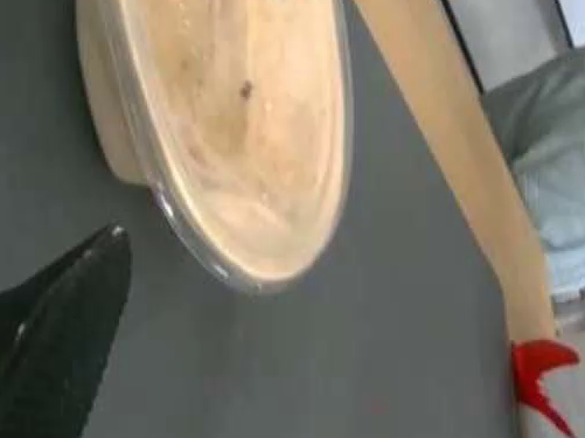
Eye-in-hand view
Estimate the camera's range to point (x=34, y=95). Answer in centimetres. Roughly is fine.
It's roughly 20 centimetres from the lens.
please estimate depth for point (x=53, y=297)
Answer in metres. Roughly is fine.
I'd say 0.09 metres.
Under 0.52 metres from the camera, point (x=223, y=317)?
Yes
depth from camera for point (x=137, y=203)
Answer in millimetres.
About 232 millimetres.
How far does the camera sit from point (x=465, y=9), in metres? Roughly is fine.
It's roughly 3.22 metres from the lens.
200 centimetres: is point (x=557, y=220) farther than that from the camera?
No
